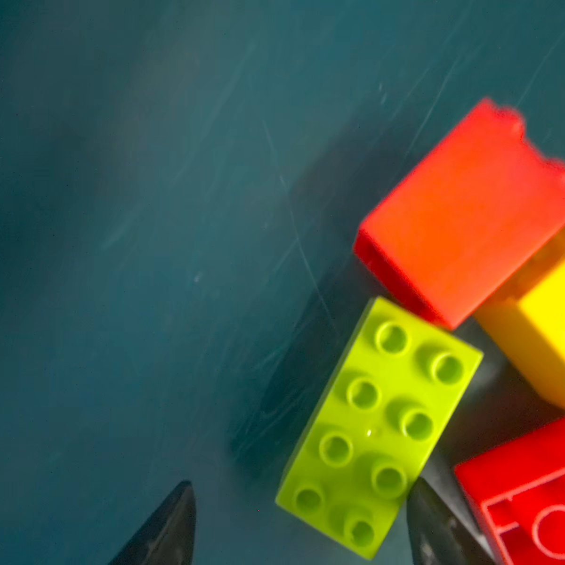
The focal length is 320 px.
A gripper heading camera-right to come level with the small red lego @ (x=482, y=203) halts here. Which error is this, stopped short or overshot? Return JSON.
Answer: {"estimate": "stopped short"}
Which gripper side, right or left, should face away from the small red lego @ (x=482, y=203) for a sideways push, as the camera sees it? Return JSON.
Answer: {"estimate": "left"}
